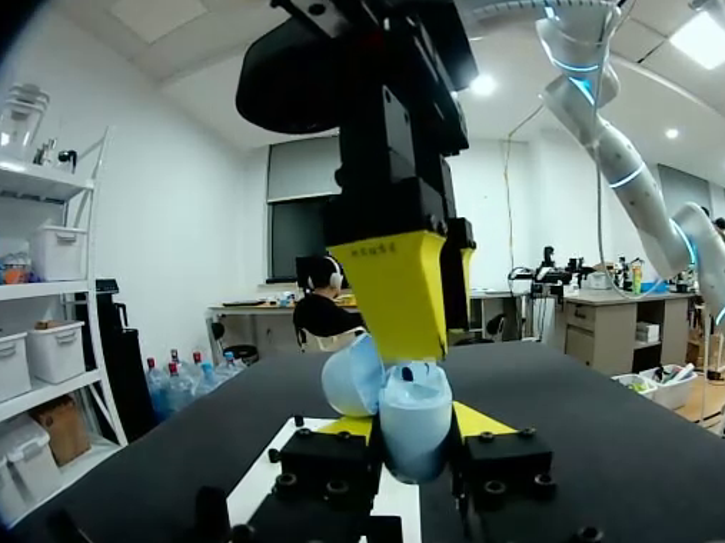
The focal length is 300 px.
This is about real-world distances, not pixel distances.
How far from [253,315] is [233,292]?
343mm

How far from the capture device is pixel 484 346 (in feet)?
2.136

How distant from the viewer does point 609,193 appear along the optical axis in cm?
243.2

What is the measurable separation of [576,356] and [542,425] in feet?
5.233

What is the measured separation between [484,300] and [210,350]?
2463 mm

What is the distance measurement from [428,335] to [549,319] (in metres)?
2.196

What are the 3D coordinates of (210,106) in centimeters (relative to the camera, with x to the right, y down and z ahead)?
(-138.7, -143.8, 211.4)

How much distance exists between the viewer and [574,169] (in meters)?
2.467

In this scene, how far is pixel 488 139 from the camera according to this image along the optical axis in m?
2.825

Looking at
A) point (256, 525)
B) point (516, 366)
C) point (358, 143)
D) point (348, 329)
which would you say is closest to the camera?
point (256, 525)

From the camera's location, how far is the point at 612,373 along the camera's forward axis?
3.910 ft

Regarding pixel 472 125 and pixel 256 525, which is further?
pixel 472 125

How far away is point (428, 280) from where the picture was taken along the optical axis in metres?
0.075

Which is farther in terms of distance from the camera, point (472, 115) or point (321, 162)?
point (321, 162)

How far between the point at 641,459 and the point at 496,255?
279.5cm

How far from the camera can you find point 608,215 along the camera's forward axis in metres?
2.435

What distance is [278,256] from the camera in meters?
3.244

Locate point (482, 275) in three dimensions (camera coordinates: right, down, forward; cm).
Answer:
(114.1, 2.6, 271.6)

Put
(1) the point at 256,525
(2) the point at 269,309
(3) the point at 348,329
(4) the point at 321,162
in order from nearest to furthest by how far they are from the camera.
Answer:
(1) the point at 256,525, (3) the point at 348,329, (2) the point at 269,309, (4) the point at 321,162

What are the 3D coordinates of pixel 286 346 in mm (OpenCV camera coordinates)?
(-752, 711, 2807)

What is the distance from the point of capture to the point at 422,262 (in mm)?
72

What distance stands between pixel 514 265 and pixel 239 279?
9.324 feet

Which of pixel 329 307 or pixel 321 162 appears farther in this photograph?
pixel 321 162
